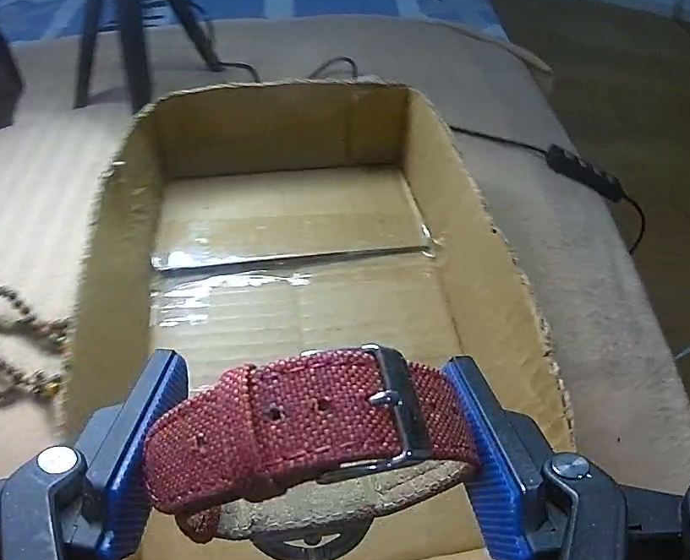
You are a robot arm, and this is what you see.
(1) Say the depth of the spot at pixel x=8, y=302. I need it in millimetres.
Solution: 260
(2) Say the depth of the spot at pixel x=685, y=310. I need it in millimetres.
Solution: 706
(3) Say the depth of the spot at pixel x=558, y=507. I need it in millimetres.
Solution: 74
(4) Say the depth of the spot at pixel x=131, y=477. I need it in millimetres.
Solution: 80
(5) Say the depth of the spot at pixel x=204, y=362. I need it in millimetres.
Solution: 242
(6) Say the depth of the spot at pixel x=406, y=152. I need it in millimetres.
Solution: 321
